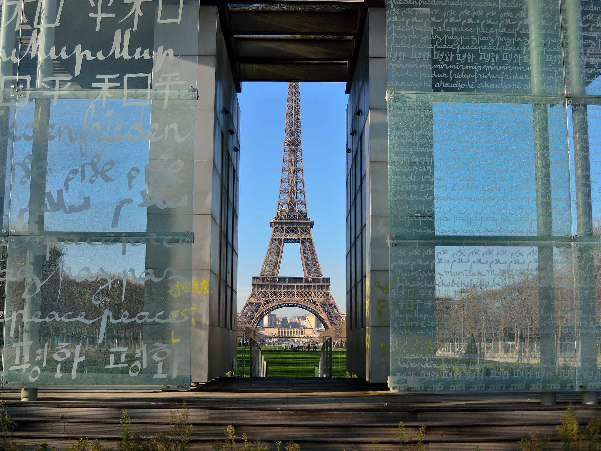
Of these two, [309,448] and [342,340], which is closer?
[309,448]

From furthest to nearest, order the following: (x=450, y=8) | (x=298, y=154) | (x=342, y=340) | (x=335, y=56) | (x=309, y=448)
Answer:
1. (x=298, y=154)
2. (x=342, y=340)
3. (x=335, y=56)
4. (x=450, y=8)
5. (x=309, y=448)

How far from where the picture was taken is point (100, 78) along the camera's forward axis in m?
6.63

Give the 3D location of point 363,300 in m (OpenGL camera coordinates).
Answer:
(1.18, -1.41, -10.76)

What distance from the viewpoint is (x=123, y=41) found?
668 centimetres

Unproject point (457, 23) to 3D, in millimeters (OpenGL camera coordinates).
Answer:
(1912, 2457, -6908)

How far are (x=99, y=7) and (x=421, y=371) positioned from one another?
219 inches

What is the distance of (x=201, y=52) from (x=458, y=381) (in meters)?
7.01

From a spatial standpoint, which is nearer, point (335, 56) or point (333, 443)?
point (333, 443)

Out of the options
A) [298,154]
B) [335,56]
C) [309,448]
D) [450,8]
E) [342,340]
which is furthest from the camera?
[298,154]

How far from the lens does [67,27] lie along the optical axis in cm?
671

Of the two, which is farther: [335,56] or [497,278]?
[335,56]

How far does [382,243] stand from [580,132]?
3.79 metres

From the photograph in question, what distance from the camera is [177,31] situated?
6.65 meters

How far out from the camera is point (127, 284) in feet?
20.8

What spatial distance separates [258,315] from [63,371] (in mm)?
46434

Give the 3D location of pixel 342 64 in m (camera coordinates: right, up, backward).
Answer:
(1.02, 3.93, -13.96)

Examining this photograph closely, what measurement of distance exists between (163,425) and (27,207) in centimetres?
285

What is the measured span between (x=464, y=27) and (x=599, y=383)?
4429 mm

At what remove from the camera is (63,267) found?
6360mm

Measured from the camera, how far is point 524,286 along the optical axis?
6.43m

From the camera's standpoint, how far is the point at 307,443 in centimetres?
573

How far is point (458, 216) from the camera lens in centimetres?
650
